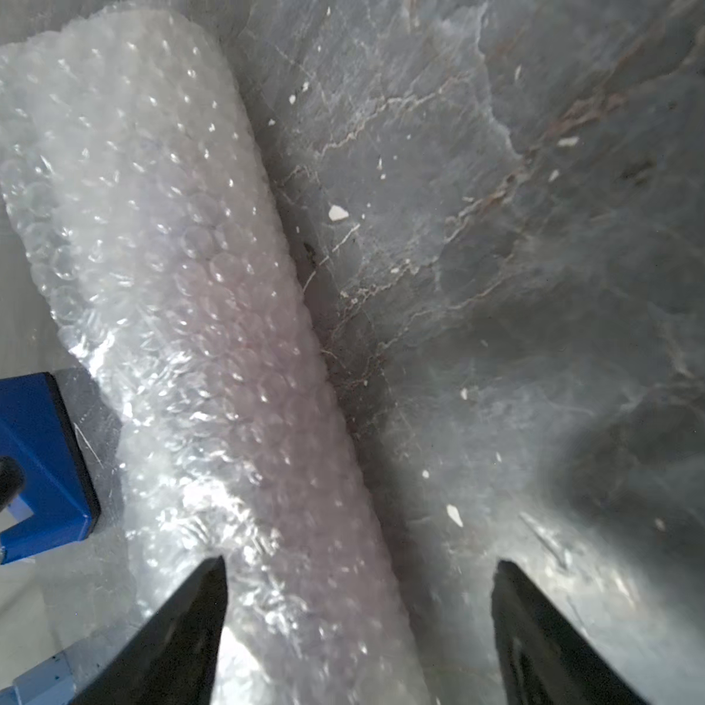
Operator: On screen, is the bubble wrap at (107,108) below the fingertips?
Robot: No.
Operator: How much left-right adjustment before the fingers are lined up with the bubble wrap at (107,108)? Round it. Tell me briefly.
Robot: Should be 0.09 m to the left.
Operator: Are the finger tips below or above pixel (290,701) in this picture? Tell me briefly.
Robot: In the picture, the finger tips are above pixel (290,701).
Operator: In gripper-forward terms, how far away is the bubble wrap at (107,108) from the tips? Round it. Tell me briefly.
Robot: 0.09 m forward.
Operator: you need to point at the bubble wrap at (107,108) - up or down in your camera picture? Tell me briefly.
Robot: Up, in the camera frame.
